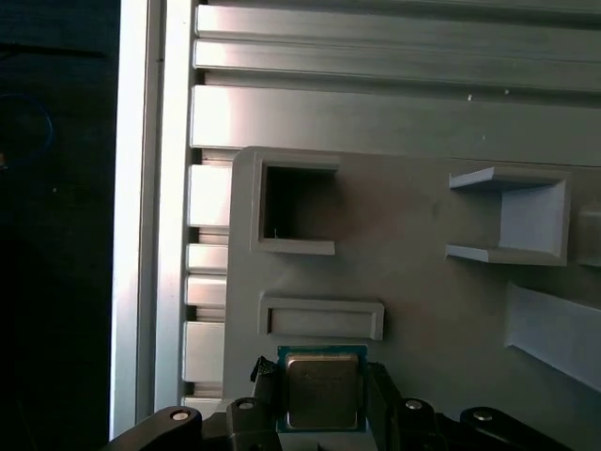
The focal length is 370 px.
Of the spot at (173, 48) and the spot at (210, 424), which one is farther from the camera?
spot at (173, 48)
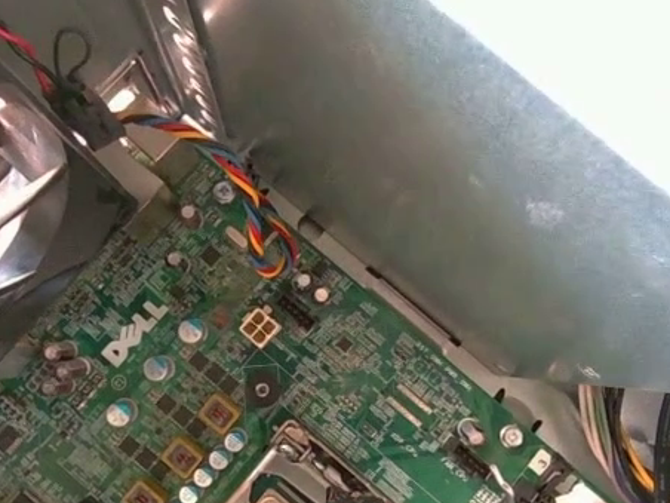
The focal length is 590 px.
Of the spot at (323, 482) and the spot at (74, 261), which one is farther from the camera?
spot at (323, 482)
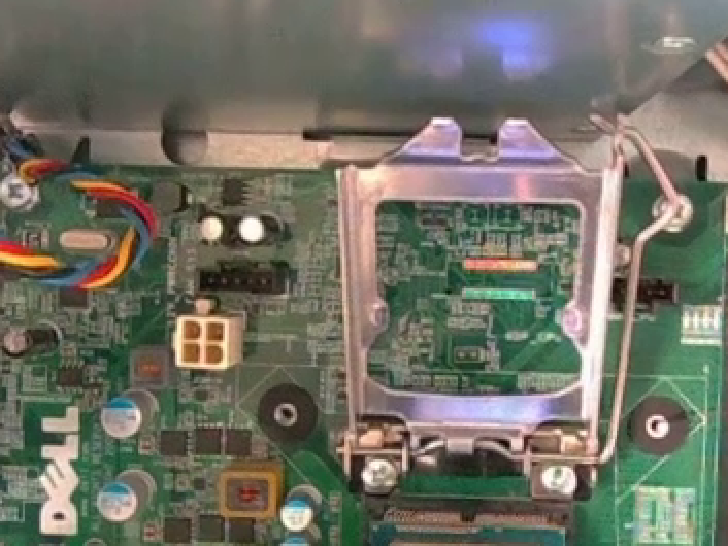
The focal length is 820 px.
Of the spot at (590, 108) and the green motherboard at (85, 378), which one is farther from the camera?
green motherboard at (85, 378)
